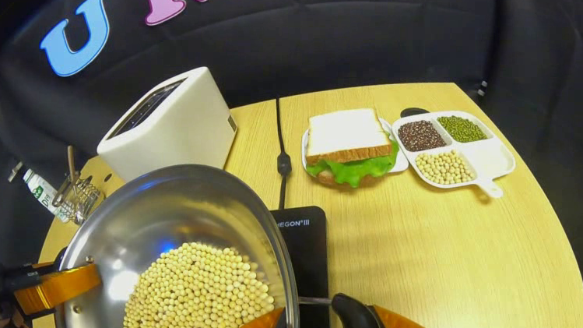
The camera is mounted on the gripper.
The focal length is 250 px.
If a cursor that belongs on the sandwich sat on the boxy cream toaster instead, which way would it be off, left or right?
left
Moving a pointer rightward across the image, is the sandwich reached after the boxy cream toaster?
yes
